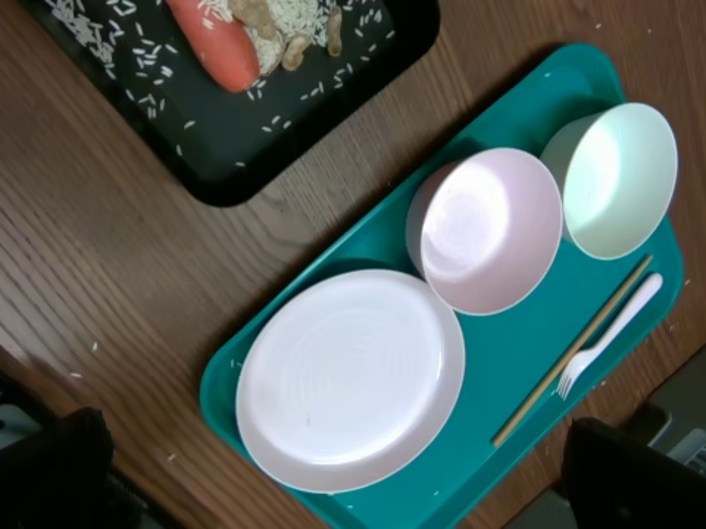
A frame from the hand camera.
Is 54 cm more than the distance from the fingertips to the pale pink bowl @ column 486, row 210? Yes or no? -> Yes.
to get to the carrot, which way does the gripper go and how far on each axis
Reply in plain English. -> Approximately 6.3 cm to the left, 6.6 cm up and 21.3 cm forward.
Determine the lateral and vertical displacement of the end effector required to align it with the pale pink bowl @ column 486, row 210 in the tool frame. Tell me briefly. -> Move 11.5 cm to the right and 5.2 cm down.
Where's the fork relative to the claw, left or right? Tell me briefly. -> It's right for the fork.
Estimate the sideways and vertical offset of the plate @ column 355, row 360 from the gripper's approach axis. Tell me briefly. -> Move 1.4 cm to the right and 16.1 cm down.
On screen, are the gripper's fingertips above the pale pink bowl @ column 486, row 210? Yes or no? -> No.
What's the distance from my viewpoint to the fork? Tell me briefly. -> I'd estimate 46.7 cm.
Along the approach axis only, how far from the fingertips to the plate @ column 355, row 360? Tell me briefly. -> Something like 23.5 cm.
